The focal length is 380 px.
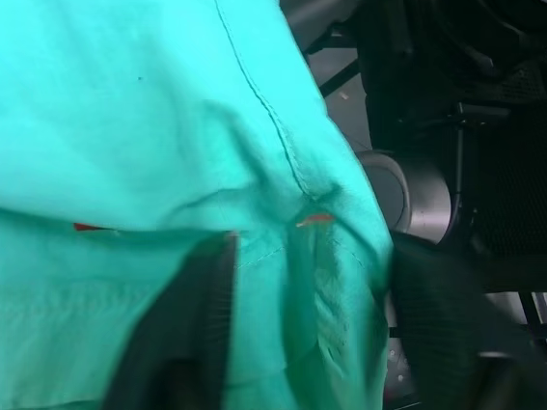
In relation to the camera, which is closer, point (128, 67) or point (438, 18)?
point (128, 67)

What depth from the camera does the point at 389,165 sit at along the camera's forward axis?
10.91 inches

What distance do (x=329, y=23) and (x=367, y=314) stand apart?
13.16 inches

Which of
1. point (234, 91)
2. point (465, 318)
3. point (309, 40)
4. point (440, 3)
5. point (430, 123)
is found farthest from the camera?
point (309, 40)

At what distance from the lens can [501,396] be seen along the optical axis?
0.201 ft

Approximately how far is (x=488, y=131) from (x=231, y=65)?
10.18 inches

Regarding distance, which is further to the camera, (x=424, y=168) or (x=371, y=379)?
(x=424, y=168)

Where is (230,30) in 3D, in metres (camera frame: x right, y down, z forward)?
(-0.012, -0.048, 0.104)

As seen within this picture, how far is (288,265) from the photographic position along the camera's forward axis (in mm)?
104

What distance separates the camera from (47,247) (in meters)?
0.098

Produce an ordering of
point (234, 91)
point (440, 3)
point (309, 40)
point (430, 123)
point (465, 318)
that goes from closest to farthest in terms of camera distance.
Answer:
point (465, 318) < point (234, 91) < point (440, 3) < point (430, 123) < point (309, 40)

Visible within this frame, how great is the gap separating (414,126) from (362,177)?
0.237 m

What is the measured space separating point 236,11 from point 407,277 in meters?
0.085

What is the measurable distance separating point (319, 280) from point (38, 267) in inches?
2.83

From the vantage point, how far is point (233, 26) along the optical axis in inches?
4.12

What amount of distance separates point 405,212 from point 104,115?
0.222 metres

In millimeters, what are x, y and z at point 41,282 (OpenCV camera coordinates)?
(-59, 20, 96)

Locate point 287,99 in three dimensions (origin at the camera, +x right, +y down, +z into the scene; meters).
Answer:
(0.003, -0.028, 0.099)

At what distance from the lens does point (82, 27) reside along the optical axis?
0.340ft

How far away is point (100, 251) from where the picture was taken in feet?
0.331

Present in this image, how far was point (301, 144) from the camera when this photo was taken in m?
0.095

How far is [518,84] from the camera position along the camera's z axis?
0.270 m

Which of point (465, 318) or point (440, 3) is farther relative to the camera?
point (440, 3)
